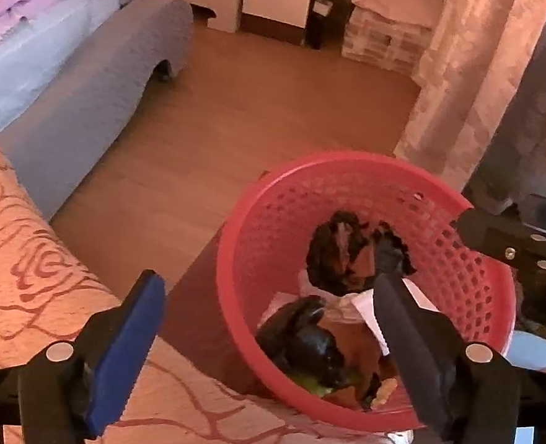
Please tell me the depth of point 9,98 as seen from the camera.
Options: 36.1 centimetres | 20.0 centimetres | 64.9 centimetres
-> 64.9 centimetres
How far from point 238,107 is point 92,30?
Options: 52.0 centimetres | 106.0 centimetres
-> 52.0 centimetres
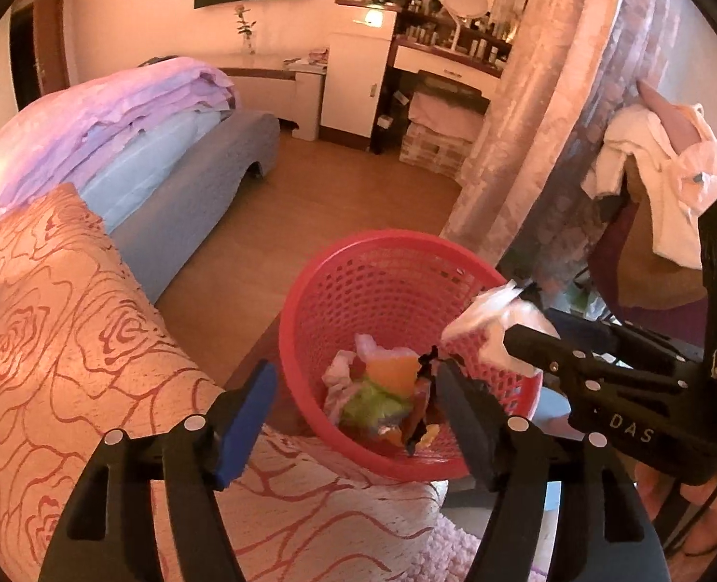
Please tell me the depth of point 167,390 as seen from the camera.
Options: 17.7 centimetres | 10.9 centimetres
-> 10.9 centimetres
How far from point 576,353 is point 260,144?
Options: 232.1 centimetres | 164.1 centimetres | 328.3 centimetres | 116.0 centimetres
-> 116.0 centimetres
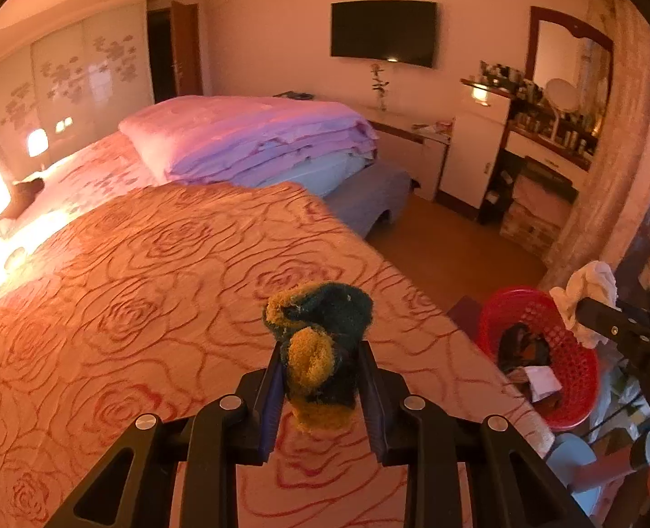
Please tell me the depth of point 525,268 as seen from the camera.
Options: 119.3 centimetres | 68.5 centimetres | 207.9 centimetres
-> 119.3 centimetres
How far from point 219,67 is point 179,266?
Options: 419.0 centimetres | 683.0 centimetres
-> 419.0 centimetres
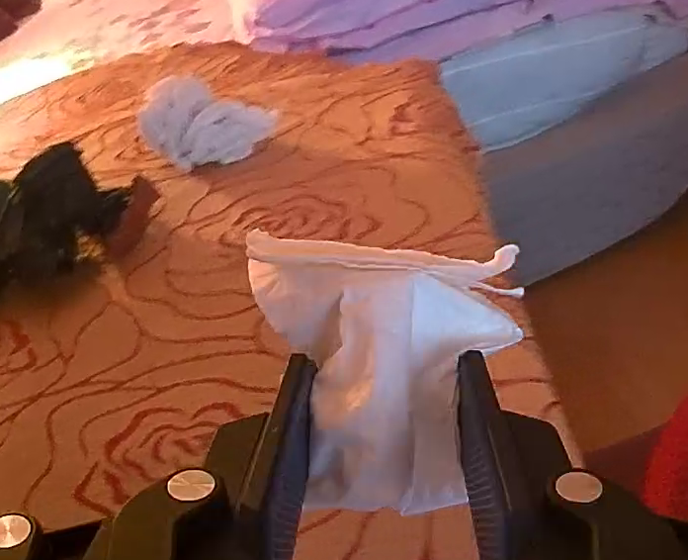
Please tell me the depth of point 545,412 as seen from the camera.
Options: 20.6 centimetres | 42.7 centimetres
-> 20.6 centimetres
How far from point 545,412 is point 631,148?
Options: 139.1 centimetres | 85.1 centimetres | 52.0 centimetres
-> 85.1 centimetres
